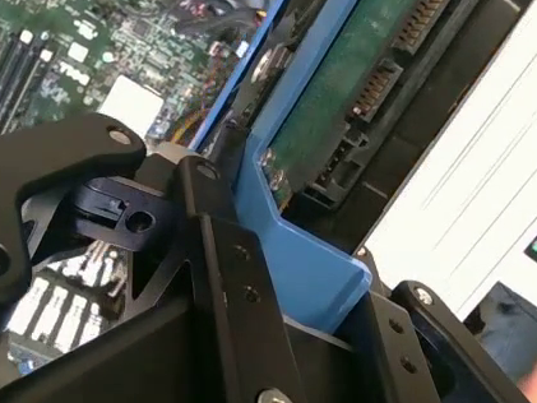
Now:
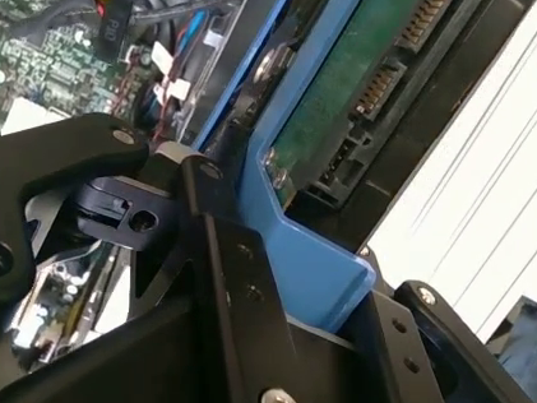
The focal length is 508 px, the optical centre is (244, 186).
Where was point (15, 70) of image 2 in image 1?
[120, 53]
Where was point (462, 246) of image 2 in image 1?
[457, 229]
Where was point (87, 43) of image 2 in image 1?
[180, 37]
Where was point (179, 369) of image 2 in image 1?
on the gripper
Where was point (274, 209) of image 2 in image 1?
moved
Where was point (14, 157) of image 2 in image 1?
on the gripper
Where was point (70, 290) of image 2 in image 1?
hidden
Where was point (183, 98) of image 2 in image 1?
hidden
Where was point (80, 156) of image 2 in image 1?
on the gripper
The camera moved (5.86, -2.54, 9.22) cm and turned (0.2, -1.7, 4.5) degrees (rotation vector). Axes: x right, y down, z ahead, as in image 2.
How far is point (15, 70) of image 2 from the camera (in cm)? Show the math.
Match in image 1: (120, 53)
Lens distortion: small
With the camera's turn undone = (120, 53) rotated by (-0.2, 1.7, -4.5) degrees = (126, 65)
Shift in x = 126 − 15 = 111 px
Pixels from centre = 126 − 244 = -118 px
Depth = (focal length × move right − pixels from centre × move ahead) / shift = (508 × 5.86 − (-118) × 9.22) / 111 = (2976.88 − (-1087.96)) / 111 = 4064.84 / 111 = 36.6 cm
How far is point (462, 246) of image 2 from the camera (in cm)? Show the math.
Match in image 1: (457, 229)
Lens distortion: small
With the camera's turn undone = (457, 229) rotated by (-0.2, 1.7, -4.5) degrees = (478, 214)
Shift in y = 214 − 246 = -32 px
Pixels from centre = 214 − 186 = 28 px
Depth = (focal length × move down − pixels from centre × move ahead) / shift = (508 × (-2.54) − 28 × 9.22) / (-32) = (-1290.32 − 258.16) / (-32) = -1548.48 / (-32) = 48.4 cm
